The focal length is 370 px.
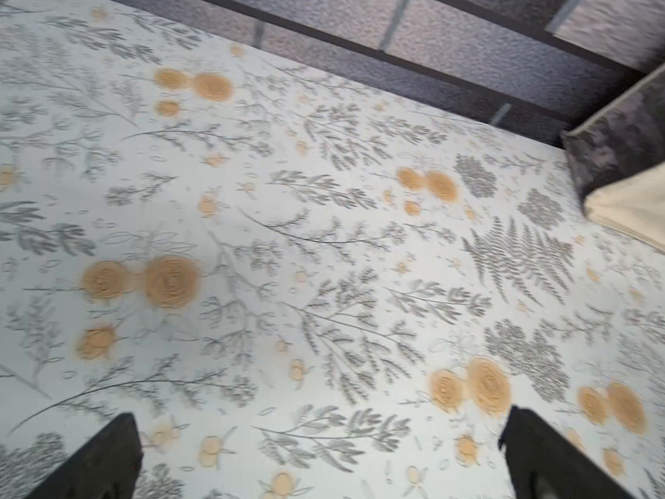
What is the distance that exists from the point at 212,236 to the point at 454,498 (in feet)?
0.798

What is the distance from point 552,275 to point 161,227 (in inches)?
15.26

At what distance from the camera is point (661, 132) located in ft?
1.553

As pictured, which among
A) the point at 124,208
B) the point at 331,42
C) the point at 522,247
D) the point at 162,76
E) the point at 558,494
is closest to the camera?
the point at 558,494

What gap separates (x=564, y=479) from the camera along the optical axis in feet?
0.250

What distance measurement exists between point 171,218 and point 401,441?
8.96 inches

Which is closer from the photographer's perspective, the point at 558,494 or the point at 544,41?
the point at 558,494

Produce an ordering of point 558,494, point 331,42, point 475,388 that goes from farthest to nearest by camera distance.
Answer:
point 331,42 > point 475,388 > point 558,494

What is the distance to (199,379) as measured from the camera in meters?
0.244

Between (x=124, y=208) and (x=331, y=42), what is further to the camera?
(x=331, y=42)

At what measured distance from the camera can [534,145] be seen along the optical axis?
0.527m

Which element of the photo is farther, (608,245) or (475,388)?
(608,245)

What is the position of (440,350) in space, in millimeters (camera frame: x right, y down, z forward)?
(88, 76, 321)

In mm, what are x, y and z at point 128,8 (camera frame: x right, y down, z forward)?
(-219, -243, 375)

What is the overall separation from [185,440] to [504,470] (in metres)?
0.226

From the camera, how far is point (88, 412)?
0.715 feet

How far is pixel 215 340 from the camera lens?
0.850ft

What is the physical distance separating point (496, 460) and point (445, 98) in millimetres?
412

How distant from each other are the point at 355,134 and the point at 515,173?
21.9 centimetres

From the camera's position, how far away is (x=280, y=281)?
296 mm

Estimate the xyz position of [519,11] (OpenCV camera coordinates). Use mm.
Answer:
(220, -263, 428)

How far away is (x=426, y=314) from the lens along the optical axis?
333 mm

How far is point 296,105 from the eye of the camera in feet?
1.306
